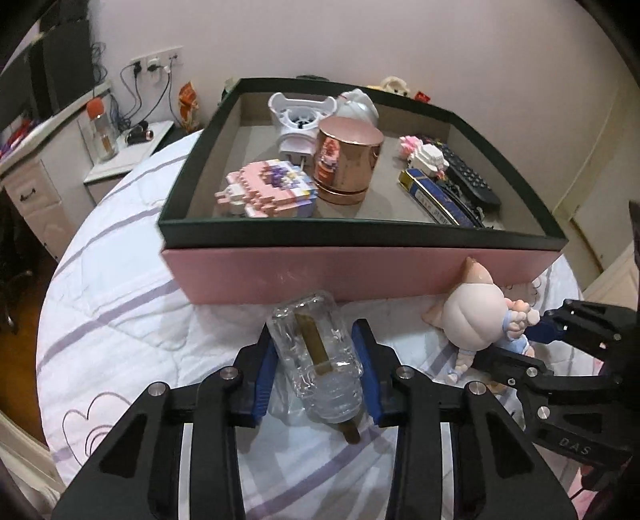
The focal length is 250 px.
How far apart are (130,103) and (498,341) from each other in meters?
1.31

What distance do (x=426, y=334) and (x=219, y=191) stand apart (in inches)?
6.55

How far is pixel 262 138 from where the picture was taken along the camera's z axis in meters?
0.23

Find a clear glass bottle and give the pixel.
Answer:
(315, 352)

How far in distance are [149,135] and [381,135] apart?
96.2 centimetres

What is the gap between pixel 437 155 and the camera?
8.03 inches

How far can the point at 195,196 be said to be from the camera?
0.12 meters

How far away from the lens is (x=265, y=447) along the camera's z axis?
8.5cm

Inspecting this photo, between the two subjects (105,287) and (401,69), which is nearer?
(105,287)

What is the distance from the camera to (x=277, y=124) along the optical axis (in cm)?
17.9

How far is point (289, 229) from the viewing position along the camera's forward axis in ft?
0.29

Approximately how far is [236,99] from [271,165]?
12.4 cm

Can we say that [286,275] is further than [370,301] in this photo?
No

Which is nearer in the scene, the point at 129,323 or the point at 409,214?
the point at 129,323

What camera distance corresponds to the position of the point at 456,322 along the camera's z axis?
4.24 inches

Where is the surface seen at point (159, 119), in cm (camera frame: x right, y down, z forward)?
(-69.3, -64.5, 80.5)

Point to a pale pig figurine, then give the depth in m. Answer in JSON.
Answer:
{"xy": [475, 312], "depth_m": 0.101}

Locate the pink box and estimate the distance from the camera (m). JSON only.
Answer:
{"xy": [279, 275], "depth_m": 0.108}

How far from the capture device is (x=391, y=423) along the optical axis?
6.5cm

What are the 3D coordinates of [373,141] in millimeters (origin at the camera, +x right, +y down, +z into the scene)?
(38, -79, 143)
